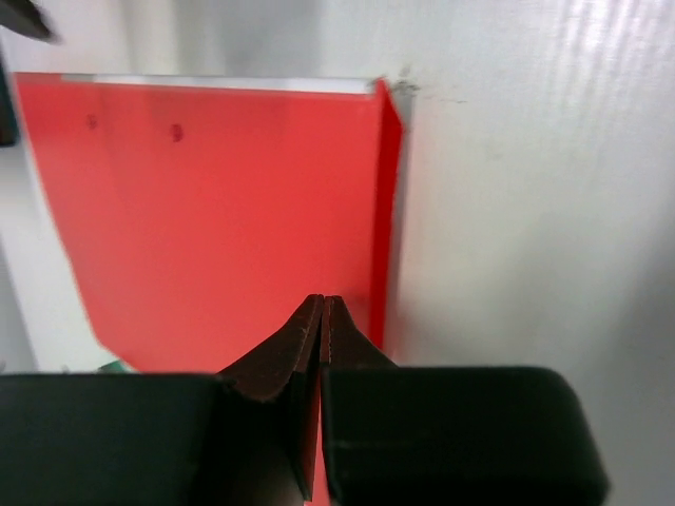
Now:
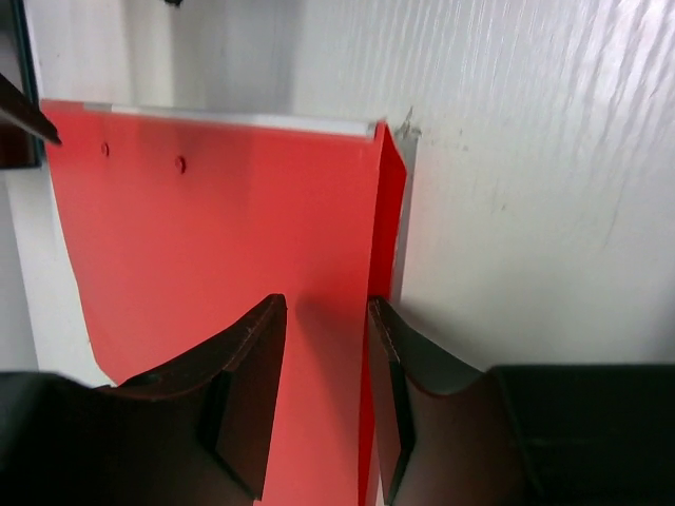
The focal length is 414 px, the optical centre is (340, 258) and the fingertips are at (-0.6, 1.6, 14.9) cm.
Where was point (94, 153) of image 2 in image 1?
[78, 127]
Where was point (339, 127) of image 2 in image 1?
[336, 86]
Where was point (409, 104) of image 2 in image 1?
[406, 61]
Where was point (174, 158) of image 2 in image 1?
[166, 129]
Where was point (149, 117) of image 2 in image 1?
[135, 86]
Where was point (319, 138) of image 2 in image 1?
[320, 97]
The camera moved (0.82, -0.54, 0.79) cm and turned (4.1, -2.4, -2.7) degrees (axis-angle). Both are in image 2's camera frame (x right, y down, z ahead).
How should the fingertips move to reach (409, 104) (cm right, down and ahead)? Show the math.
Same point in image 1: (406, 61)
Lens distortion: small
Without the rotation = (406, 61) rotated by (-4.1, 2.4, 2.7) degrees = (430, 98)
Shift in x = 430 - 409 = 21 px
Pixels from centre = 430 - 340 = 90 px
Depth = (focal length × move right - pixels from centre × move ahead) / shift = (414 × 0.82 - 90 × 0.79) / 21 = (339.48 - 71.1) / 21 = 268.38 / 21 = 12.8 cm
Right of the camera = (x - centre x) × depth / focal length = (409 - 340) × 12.8 / 414 = 2.1 cm
Down from the camera = (y - centre y) × depth / focal length = (104 - 258) × 12.8 / 414 = -4.8 cm
Offset = (right, down, depth) - fingertips = (2.1, -4.8, 12.8) - (-0.6, 1.6, 14.9) = (2.7, -6.4, -2.1) cm
Is that point where the fingertips would close? no
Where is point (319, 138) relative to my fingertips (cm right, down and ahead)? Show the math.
Same point in image 1: (320, 97)
Lens distortion: small
Without the rotation = (320, 97) rotated by (-4.1, 2.4, 2.7) degrees = (344, 130)
Shift in x = 344 - 319 = 25 px
Pixels from centre = 344 - 340 = 4 px
Depth = (focal length × move right - pixels from centre × move ahead) / shift = (414 × 0.82 - 4 × 0.79) / 25 = (339.48 - 3.16) / 25 = 336.32 / 25 = 13.5 cm
Right of the camera = (x - centre x) × depth / focal length = (319 - 340) × 13.5 / 414 = -0.7 cm
Down from the camera = (y - centre y) × depth / focal length = (138 - 258) × 13.5 / 414 = -3.9 cm
Offset = (right, down, depth) - fingertips = (-0.7, -3.9, 13.5) - (-0.6, 1.6, 14.9) = (-0.1, -5.5, -1.4) cm
Is that point where the fingertips would close? no
